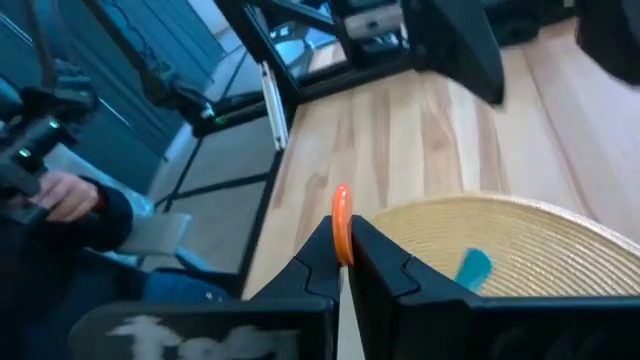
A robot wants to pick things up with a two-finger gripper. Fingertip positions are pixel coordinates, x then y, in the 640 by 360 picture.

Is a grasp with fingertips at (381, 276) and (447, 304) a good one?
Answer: No

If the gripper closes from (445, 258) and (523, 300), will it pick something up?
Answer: Yes

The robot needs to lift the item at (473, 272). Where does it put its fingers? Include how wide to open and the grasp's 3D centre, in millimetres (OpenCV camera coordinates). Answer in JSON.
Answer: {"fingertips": [[462, 302], [495, 258]], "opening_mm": 41, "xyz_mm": [116, 74, 234]}

